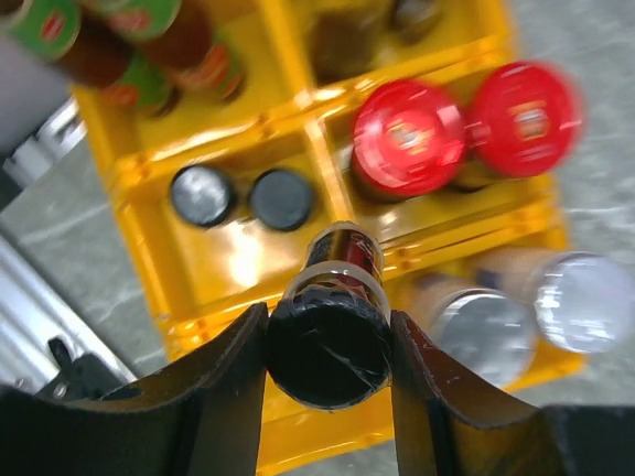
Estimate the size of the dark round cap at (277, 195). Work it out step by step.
Actual span ≈ 3.9 cm
Opposite edges: (259, 177), (304, 222)
Span in pixels = √((304 − 259)² + (222 − 177)²) = 64 px
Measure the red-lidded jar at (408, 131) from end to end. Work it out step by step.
Actual span ≈ 6.5 cm
Opposite edges: (408, 79), (408, 197)
Span in pixels = 197 − 79 = 118 px
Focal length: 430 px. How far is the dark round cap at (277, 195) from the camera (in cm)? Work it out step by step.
Depth = focal length × actual span / span in pixels = 430 × 3.9 / 64 = 26.2 cm
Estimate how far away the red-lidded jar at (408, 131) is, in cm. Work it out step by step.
Depth = focal length × actual span / span in pixels = 430 × 6.5 / 118 = 23.7 cm
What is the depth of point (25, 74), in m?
0.35
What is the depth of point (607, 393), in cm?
40.9
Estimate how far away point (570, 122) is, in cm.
24.6
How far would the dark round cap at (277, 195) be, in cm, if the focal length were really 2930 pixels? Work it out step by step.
Depth = focal length × actual span / span in pixels = 2930 × 3.9 / 64 = 178.5 cm
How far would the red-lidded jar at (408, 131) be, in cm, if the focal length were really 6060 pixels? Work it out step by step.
Depth = focal length × actual span / span in pixels = 6060 × 6.5 / 118 = 333.8 cm
